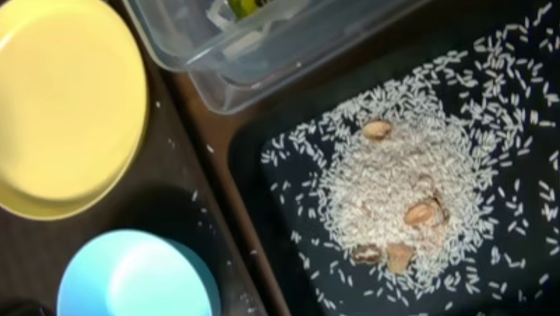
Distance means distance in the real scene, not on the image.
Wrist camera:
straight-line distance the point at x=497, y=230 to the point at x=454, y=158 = 5.1 centimeters
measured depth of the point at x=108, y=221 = 35.4 centimeters
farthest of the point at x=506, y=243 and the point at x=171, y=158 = the point at x=171, y=158
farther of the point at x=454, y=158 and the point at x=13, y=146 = the point at x=13, y=146
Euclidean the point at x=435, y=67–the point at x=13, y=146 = 34.1 centimeters
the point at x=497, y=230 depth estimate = 28.5 centimeters
